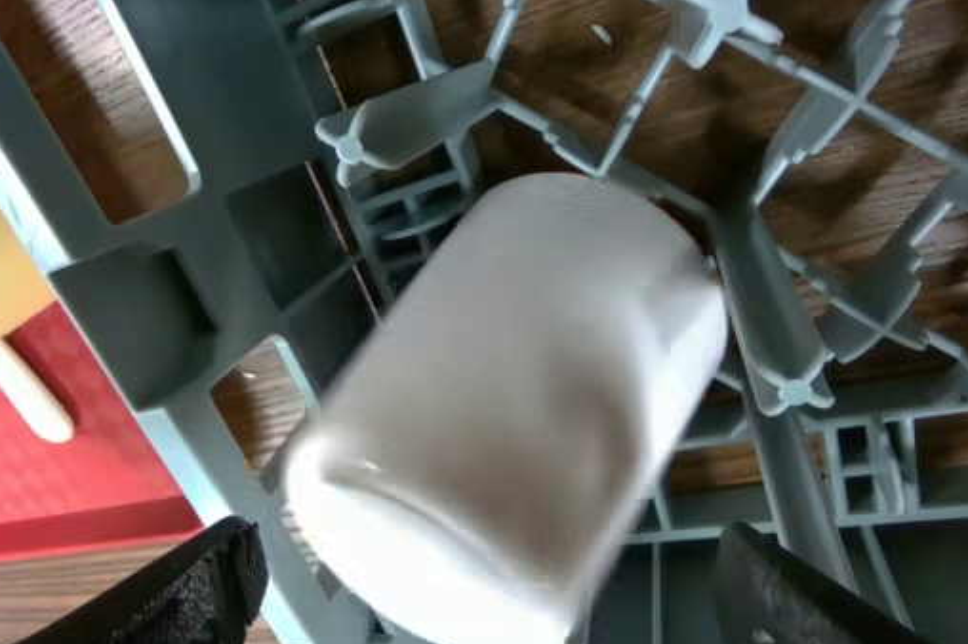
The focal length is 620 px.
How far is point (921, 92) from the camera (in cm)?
14.7
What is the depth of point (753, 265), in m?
0.119
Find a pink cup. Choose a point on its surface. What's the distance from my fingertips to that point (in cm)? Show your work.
Where the fingertips would meet: at (480, 549), depth ≈ 9.5 cm
Pink cup: at (507, 401), depth ≈ 10.3 cm
Ahead = object depth - fingertip depth = 10.3 - 9.5 = 0.8 cm
Right of the fingertips ≈ 0.5 cm
Down from the fingertips ≈ -2.2 cm
Straight-line distance = sqrt(ahead^2 + right^2 + down^2) = sqrt(0.8^2 + 0.5^2 + (-2.2)^2) = 2.4 cm
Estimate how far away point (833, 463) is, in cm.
17.9
